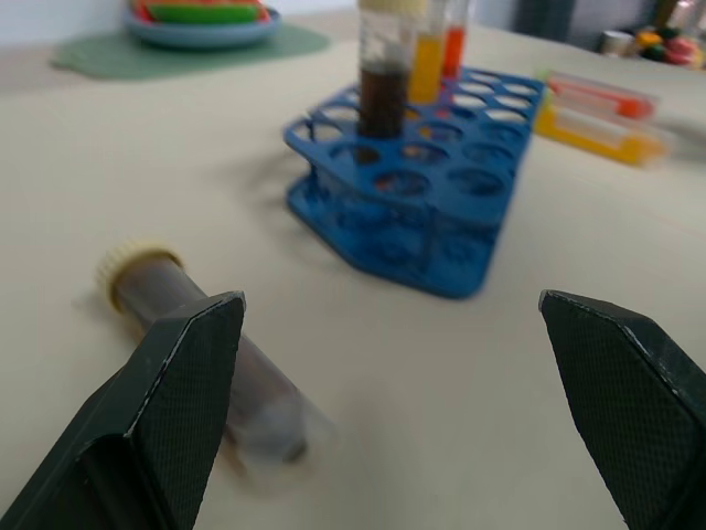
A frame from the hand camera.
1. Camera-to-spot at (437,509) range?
Depth: 136 millimetres.
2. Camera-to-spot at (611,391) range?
Depth: 75 millimetres.
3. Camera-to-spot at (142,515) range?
Depth: 61 millimetres.
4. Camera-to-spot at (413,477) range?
Depth: 144 millimetres.
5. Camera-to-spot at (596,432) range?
Depth: 80 millimetres.
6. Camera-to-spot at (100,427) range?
Depth: 57 millimetres.
